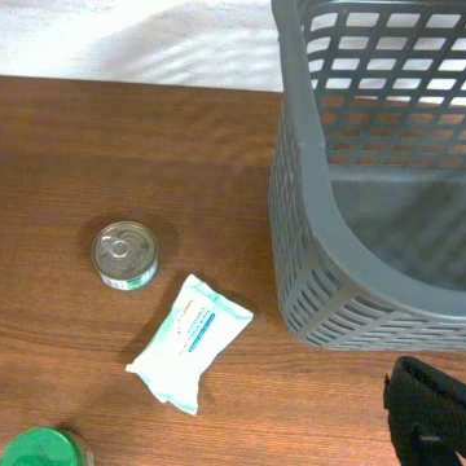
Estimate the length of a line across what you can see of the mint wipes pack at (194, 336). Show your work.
Physical size ~ 12.7 cm
Opposite edges: (156, 397), (221, 295)
Size in the image = sqrt((221 - 156)**2 + (397 - 295)**2) = 121 px
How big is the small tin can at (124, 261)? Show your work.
Physical size ~ 7.9 cm
Opposite edges: (124, 221), (124, 289)
Size in the image = 289 - 221 = 68 px
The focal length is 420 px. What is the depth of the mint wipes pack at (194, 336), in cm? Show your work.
Depth = focal length * physical size / size in the image = 420 * 12.7 / 121 = 44.1 cm
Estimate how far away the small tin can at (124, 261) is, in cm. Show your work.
Depth = focal length * physical size / size in the image = 420 * 7.9 / 68 = 48.8 cm
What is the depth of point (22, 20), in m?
0.58
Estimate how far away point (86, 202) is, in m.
0.55
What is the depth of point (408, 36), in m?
0.38
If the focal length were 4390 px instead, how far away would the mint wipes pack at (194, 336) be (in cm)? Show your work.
Depth = focal length * physical size / size in the image = 4390 * 12.7 / 121 = 460.8 cm
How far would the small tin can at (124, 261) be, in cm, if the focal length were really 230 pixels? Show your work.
Depth = focal length * physical size / size in the image = 230 * 7.9 / 68 = 26.7 cm
